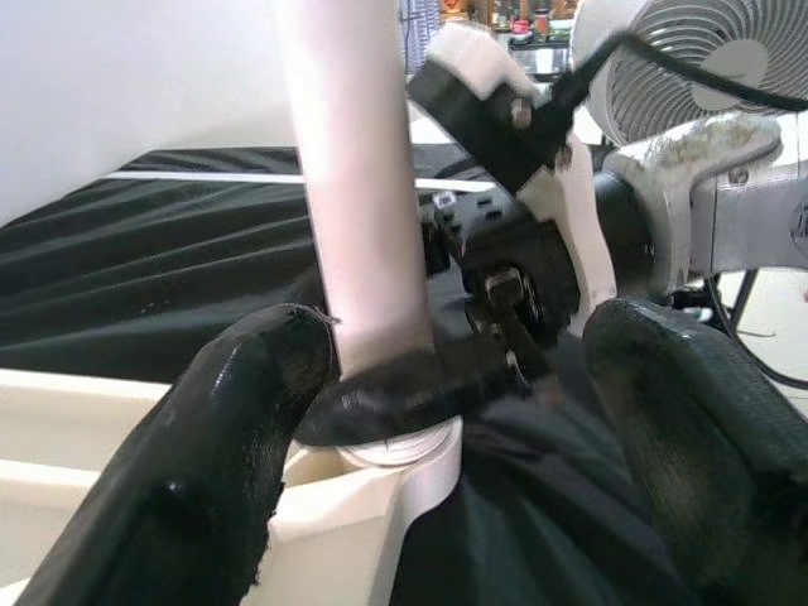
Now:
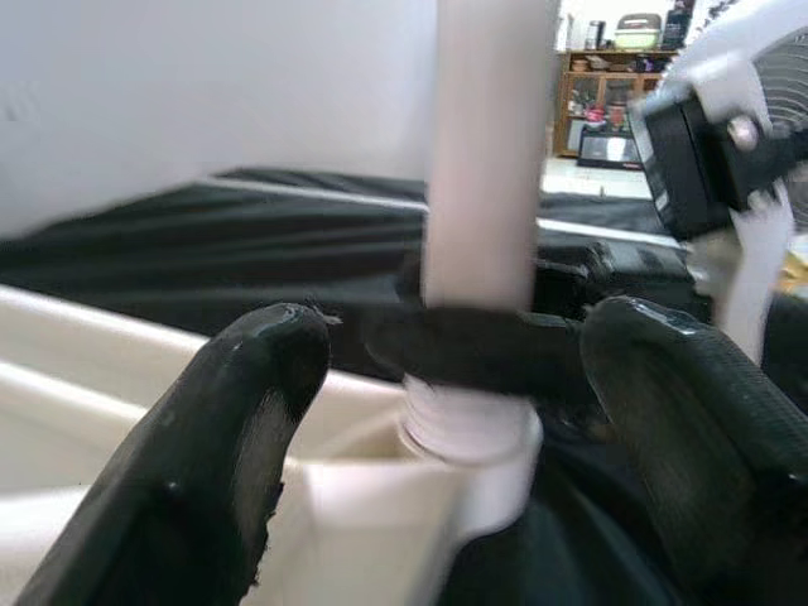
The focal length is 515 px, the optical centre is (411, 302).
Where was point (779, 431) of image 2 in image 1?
on the gripper
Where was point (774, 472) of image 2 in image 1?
on the gripper
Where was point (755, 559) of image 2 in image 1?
on the gripper
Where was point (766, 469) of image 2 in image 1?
on the gripper
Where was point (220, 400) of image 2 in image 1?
on the gripper
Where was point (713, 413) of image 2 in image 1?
on the gripper
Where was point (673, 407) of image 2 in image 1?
on the gripper
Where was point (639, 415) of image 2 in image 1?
on the gripper
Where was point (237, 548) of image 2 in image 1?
on the gripper
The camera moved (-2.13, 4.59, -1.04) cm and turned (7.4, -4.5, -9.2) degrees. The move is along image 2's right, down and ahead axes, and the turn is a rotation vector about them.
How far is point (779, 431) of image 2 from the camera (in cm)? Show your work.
Same point in image 1: it moves with the camera, so can't triangulate
Depth ~ 5.9 cm
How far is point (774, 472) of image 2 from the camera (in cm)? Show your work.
Same point in image 1: it moves with the camera, so can't triangulate
Depth ~ 5.7 cm
